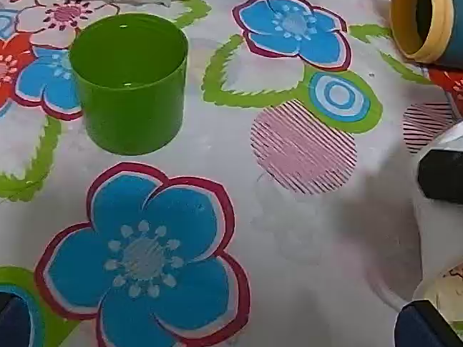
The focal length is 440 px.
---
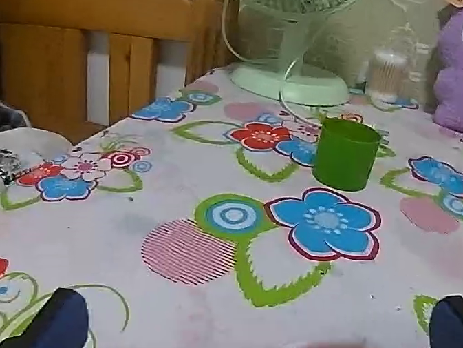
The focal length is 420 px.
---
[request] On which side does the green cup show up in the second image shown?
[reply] Right
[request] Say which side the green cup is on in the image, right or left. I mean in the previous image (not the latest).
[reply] Left
